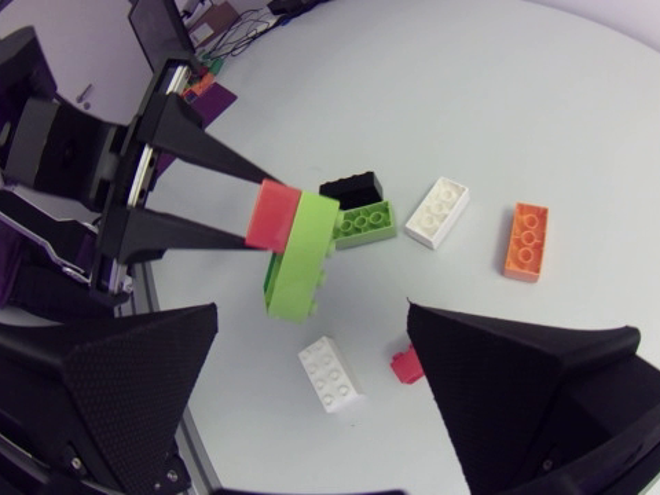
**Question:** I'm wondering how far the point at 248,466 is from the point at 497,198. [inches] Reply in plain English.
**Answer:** That's roughly 14.3 in.

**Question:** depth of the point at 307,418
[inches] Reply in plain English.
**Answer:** It's about 10.2 in away.

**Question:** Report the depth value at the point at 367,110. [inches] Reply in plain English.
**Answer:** The point at 367,110 sits about 16.1 in away.

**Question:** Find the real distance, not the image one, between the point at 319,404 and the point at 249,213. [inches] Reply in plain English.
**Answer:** I get 10.6 in.

